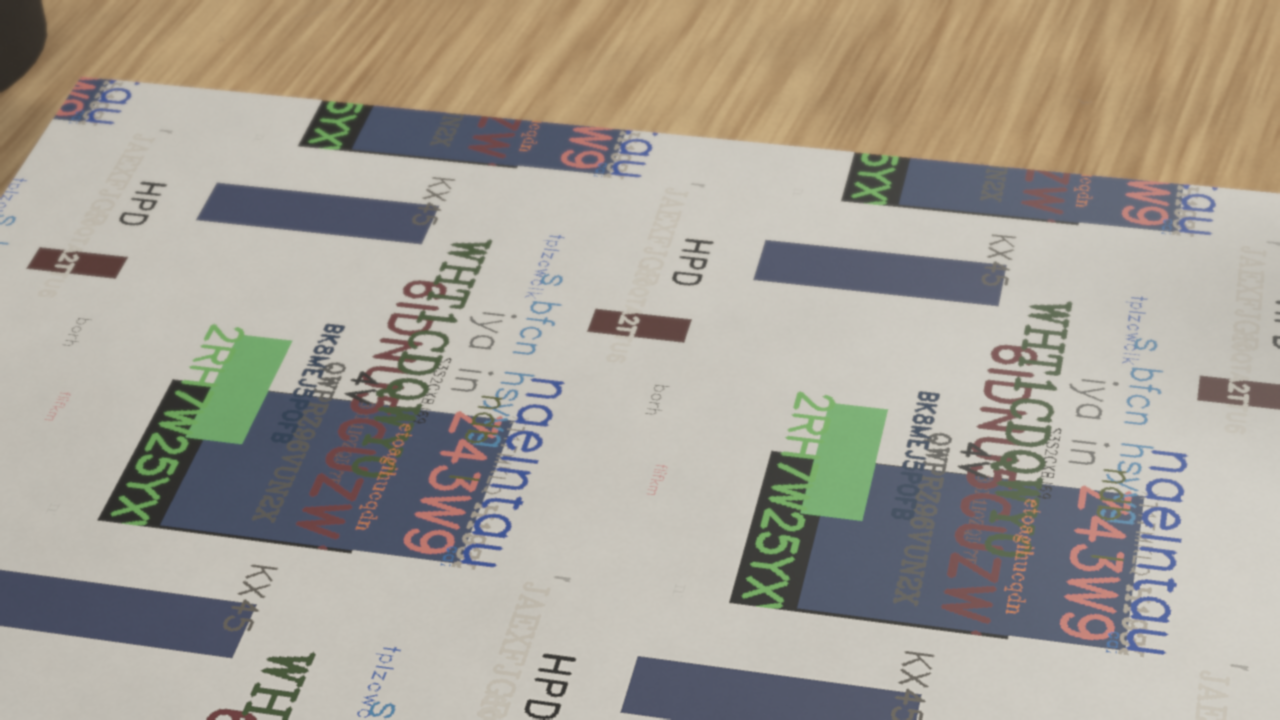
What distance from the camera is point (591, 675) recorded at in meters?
0.377

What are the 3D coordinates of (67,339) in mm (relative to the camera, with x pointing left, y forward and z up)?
(91, 437, 3)

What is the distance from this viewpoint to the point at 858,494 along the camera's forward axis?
1.321 feet

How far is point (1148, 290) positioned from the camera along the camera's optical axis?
17.14 inches

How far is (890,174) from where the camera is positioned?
46.2 centimetres

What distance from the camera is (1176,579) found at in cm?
38.7

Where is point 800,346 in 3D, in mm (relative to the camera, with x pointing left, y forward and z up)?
(-25, 429, 2)

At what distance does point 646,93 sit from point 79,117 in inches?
3.97

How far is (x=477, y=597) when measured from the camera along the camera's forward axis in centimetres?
39.0

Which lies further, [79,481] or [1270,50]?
[1270,50]

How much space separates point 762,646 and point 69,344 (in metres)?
0.128

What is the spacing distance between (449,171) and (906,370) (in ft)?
0.301

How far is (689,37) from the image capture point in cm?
51.3

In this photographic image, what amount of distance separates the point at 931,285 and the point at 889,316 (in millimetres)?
10

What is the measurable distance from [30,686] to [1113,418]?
0.532 feet

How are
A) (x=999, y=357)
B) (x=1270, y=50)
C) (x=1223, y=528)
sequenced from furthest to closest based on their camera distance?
(x=1270, y=50) > (x=999, y=357) > (x=1223, y=528)

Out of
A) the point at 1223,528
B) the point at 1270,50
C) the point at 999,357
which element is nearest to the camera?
the point at 1223,528

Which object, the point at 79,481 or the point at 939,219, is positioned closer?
the point at 79,481

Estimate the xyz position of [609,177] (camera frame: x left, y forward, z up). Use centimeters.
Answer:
(0.5, 46.4, 3.1)

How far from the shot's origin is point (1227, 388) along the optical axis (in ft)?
1.368

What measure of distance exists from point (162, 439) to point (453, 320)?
5.0 cm

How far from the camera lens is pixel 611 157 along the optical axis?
0.469 meters
